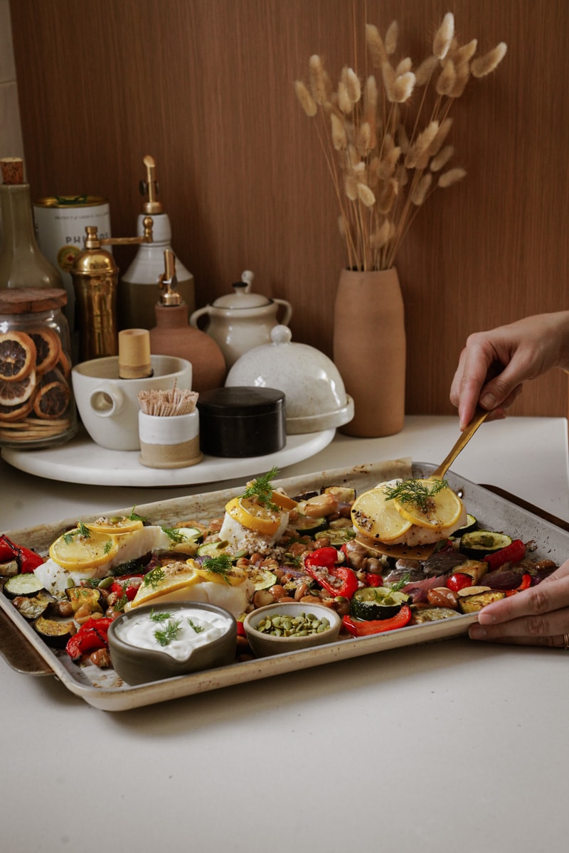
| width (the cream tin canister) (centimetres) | 10 |
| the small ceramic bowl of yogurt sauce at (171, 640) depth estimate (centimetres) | 149 |
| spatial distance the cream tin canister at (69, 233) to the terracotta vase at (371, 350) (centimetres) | 46 |
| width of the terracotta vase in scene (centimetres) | 10 |
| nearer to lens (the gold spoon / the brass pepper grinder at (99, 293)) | gold spoon |
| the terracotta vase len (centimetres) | 23 |
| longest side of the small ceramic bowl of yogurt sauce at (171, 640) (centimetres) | 12 |
